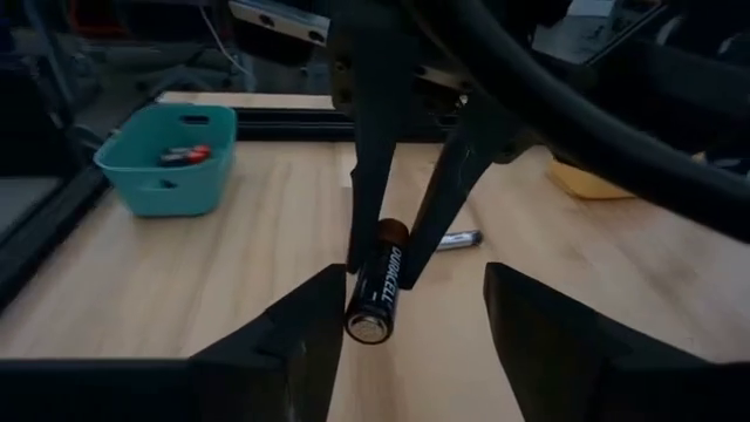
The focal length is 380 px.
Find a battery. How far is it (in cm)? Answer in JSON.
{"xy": [370, 310], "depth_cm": 10.1}
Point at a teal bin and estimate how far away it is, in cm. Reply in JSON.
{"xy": [176, 191], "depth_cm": 35.2}
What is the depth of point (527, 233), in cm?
39.0
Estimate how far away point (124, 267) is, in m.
0.32
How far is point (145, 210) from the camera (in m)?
0.36
